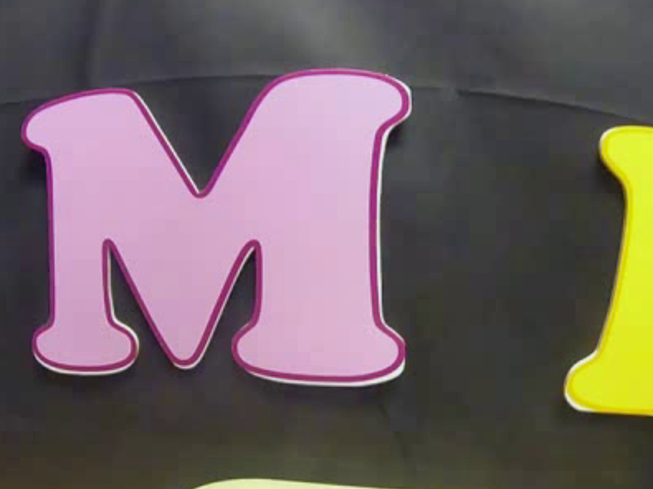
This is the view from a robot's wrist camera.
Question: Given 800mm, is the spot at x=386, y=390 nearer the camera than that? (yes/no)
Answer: Yes.

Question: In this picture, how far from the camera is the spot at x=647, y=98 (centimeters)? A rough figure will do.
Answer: 40cm.

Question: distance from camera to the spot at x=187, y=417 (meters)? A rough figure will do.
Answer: 0.45m.

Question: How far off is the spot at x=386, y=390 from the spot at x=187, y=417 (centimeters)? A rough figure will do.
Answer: 18cm.

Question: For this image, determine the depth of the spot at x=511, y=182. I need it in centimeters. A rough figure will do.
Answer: 42cm.

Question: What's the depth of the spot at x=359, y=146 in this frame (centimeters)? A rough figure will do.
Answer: 42cm.

